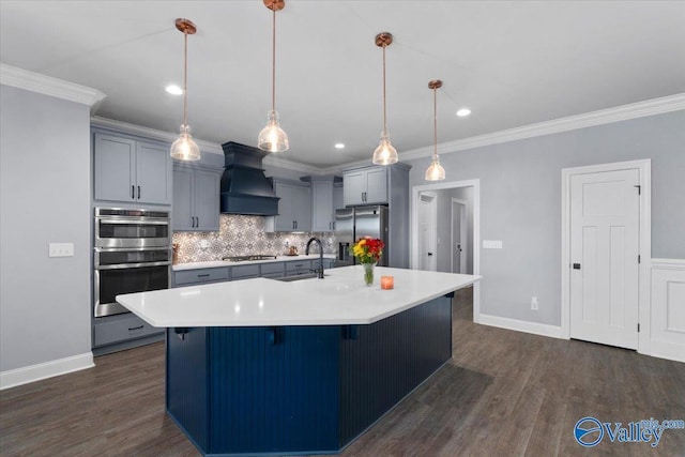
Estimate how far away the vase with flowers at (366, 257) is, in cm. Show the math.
Edge pixels: (380, 239), (366, 285)
Real size ≈ 37.0 cm
Size in pixels = sqrt((380 - 366)^2 + (285 - 239)^2) = 48 px
Focal length ≈ 310 px
Depth = focal length * real size / size in pixels = 310 * 37.0 / 48 = 239.0 cm
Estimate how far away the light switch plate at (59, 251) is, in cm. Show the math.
Edge pixels: (48, 250), (74, 250)
Real size ≈ 23.8 cm
Size in pixels = 74 - 48 = 26 px
Depth = focal length * real size / size in pixels = 310 * 23.8 / 26 = 283.8 cm
